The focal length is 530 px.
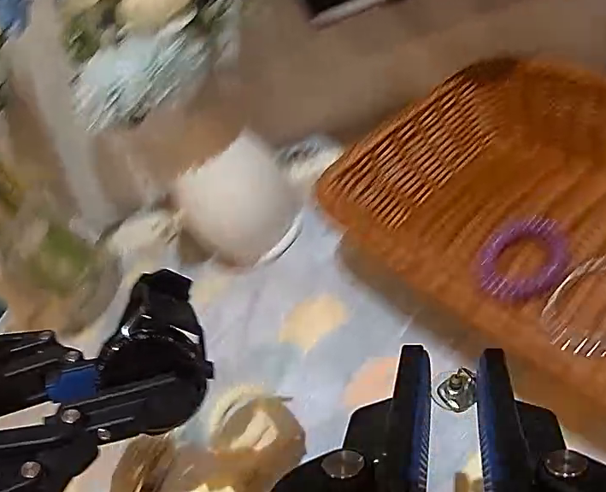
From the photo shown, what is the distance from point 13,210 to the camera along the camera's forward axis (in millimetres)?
521

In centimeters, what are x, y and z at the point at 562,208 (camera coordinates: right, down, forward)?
(16.0, -2.3, 29.7)

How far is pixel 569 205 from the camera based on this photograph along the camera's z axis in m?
0.295

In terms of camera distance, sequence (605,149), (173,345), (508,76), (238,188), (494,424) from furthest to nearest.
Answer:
(238,188), (508,76), (605,149), (173,345), (494,424)

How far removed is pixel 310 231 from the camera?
0.457 metres

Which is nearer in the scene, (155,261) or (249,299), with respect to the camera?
(249,299)

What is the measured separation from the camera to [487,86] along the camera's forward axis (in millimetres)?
376

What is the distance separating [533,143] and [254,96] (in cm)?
27.6

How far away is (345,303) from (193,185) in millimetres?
153

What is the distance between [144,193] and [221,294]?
22.4 cm

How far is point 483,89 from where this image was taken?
0.377 m

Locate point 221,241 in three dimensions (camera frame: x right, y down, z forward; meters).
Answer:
(-0.069, -0.004, 0.439)

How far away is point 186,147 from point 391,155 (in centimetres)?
15.9

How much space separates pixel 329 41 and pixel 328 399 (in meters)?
0.310

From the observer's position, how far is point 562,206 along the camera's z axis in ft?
0.978

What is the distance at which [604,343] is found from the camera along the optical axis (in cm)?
21.9

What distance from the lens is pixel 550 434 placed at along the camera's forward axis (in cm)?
8.2

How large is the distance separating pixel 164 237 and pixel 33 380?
405 millimetres

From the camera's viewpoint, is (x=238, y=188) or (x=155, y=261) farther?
(x=155, y=261)

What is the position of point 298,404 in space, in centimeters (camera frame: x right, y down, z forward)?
(-0.6, 10.1, 32.9)

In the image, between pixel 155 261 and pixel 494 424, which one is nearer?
pixel 494 424

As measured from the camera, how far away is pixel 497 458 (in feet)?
0.256

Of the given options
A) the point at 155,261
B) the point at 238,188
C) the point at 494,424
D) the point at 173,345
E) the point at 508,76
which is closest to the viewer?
the point at 494,424
